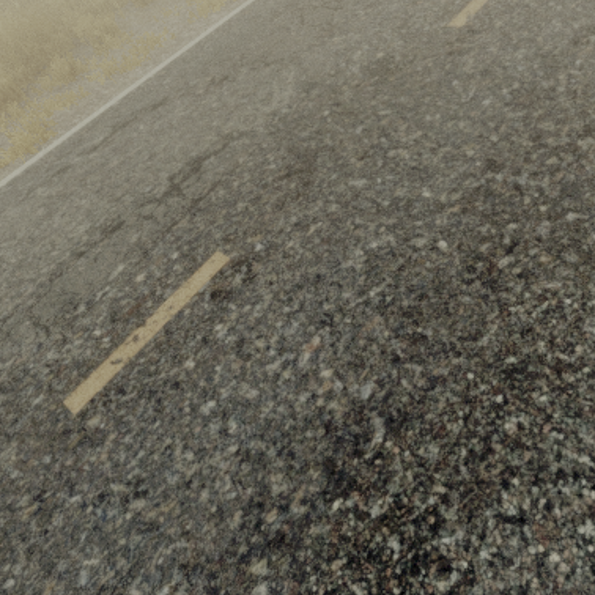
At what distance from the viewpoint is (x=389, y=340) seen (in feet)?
10.4

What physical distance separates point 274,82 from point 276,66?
1.16ft

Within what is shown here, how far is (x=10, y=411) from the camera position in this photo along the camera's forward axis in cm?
395

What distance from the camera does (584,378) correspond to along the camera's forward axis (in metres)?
2.64

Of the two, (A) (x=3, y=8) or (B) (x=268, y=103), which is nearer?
(B) (x=268, y=103)

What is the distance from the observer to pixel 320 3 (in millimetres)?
6426

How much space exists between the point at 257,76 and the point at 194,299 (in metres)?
3.13

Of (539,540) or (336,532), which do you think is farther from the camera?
(336,532)

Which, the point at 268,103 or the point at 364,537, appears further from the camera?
the point at 268,103

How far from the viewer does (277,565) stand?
269 cm

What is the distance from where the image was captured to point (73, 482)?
3.41 m

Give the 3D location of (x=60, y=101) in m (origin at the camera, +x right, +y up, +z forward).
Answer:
(-3.23, 2.77, 7.52)

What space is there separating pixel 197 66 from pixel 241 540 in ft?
18.6

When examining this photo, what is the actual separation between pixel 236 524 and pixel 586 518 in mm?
1801

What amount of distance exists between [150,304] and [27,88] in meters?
6.08

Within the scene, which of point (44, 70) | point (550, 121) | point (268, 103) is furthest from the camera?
point (44, 70)

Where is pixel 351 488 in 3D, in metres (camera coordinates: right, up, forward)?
(0.31, -1.02, 2.77)

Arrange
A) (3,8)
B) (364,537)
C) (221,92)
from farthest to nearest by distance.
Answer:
1. (3,8)
2. (221,92)
3. (364,537)

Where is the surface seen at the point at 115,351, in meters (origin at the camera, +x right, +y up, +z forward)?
(-1.27, -0.38, 3.93)

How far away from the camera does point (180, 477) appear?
3.16 m

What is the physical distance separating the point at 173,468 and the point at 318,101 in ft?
11.9

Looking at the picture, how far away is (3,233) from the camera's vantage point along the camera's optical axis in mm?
5528

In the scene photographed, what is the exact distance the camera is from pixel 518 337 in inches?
114
